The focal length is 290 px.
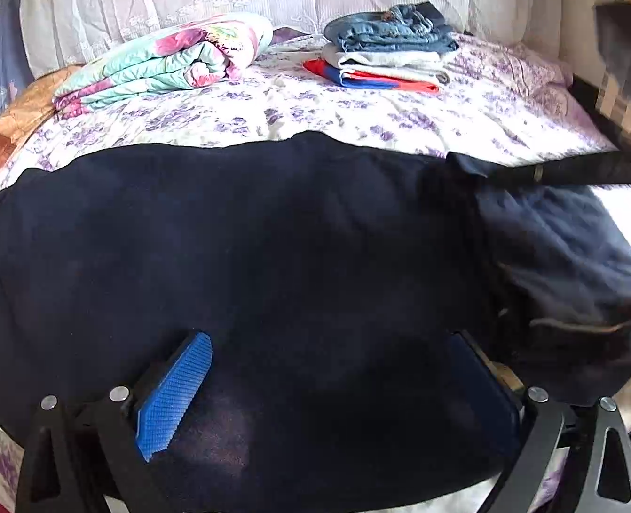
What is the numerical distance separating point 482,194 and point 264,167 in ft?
0.473

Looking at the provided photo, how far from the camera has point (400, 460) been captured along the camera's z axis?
0.086 m

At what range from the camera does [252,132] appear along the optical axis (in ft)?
0.881

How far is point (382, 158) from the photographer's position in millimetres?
205

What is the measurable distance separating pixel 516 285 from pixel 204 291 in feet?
0.505

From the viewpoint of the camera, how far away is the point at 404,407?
100mm

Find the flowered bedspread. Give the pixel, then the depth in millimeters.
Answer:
(378, 119), 317 millimeters

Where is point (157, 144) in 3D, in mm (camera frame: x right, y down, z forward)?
(-114, -79, 174)

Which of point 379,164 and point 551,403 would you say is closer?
point 551,403

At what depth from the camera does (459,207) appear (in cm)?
16.7

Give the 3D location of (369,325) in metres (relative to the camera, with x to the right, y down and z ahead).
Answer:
(0.024, 0.030, 0.124)

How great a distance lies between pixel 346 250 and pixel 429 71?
502 millimetres

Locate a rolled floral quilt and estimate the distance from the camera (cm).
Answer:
(167, 58), 37.4 cm

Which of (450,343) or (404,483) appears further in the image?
(450,343)

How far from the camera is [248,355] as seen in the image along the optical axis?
0.111m

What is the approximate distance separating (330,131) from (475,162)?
0.157 metres

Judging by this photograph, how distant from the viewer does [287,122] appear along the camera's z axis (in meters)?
0.294

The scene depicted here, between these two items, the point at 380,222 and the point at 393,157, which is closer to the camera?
the point at 380,222

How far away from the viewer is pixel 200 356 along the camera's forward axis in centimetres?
10.0
